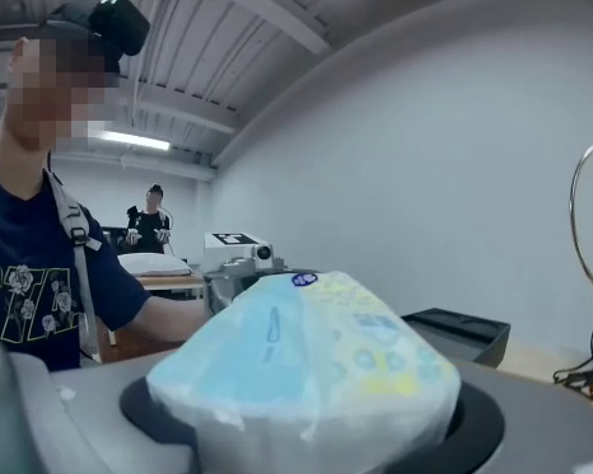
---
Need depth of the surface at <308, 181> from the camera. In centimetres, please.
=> 152 centimeters
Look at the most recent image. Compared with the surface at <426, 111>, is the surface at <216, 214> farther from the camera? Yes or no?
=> yes
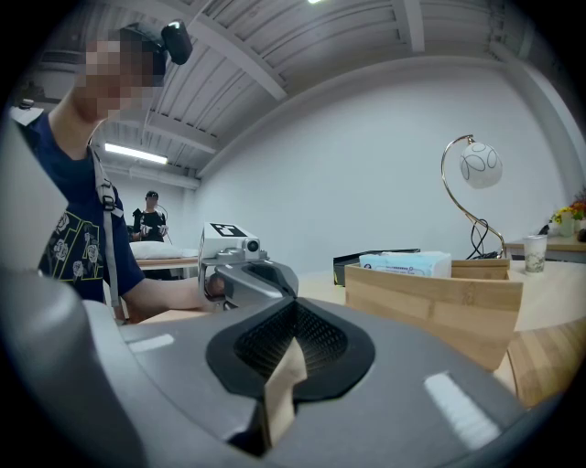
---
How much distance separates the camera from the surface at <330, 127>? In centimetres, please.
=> 111 centimeters
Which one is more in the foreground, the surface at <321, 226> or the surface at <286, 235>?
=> the surface at <321, 226>
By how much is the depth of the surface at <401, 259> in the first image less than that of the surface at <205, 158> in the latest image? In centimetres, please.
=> 157 centimeters
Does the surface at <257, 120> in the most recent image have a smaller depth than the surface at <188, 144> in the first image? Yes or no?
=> yes
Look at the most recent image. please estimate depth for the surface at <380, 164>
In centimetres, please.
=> 91 centimeters
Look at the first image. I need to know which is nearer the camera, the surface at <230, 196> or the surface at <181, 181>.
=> the surface at <230, 196>
